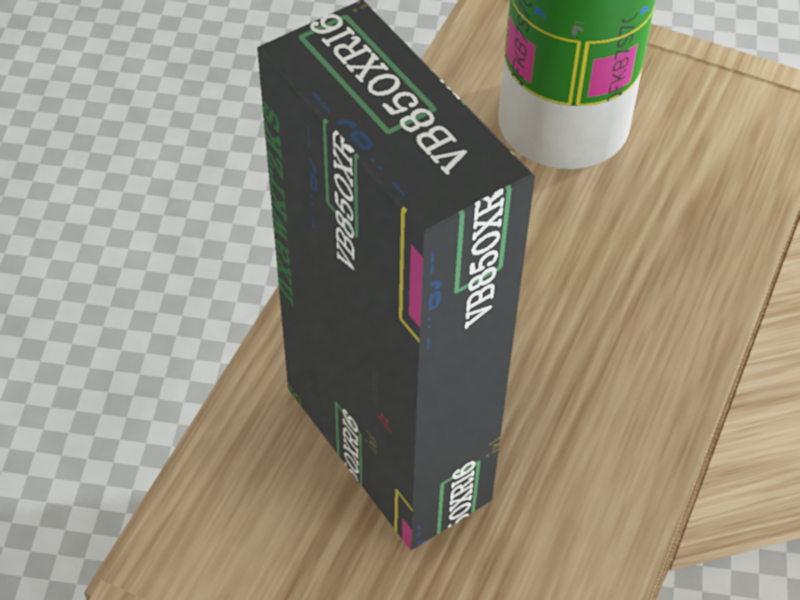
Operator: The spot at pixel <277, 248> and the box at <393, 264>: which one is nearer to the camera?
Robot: box at <393, 264>
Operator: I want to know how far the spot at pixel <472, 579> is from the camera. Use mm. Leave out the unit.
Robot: 529
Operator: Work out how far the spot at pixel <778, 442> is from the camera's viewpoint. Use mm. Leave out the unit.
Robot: 957
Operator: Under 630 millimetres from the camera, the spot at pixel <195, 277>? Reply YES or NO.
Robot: NO
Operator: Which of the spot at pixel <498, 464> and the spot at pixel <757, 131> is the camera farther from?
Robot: spot at pixel <757, 131>
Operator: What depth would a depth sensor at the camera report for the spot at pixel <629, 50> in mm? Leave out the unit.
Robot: 598
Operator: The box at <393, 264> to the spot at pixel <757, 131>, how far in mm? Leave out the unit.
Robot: 305
